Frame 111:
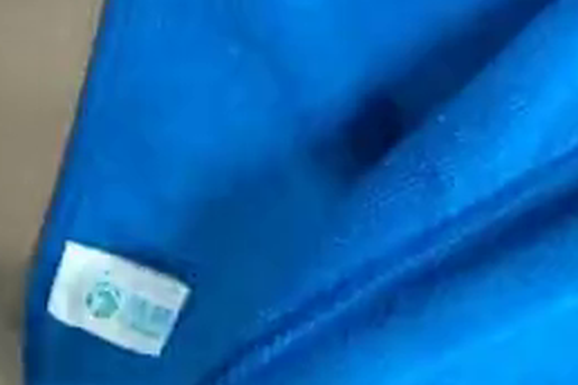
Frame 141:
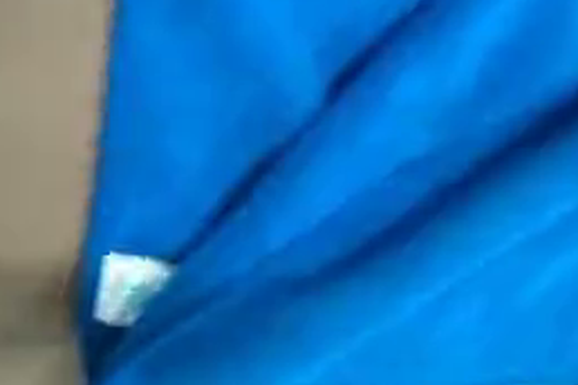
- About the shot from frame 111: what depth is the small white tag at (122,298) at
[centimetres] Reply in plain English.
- Depth: 23.0 centimetres.
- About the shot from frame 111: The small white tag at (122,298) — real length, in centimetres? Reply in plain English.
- Estimated 3.6 centimetres.
